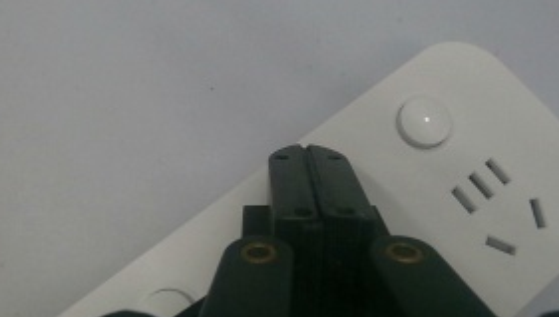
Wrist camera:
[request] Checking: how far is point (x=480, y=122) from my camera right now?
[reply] around 11.8cm
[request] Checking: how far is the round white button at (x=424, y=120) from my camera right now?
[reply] around 11.4cm
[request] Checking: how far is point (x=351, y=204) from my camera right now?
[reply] around 7.8cm
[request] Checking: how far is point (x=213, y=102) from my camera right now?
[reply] around 14.7cm
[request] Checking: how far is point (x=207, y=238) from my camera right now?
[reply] around 10.4cm
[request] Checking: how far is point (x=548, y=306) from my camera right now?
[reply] around 13.8cm
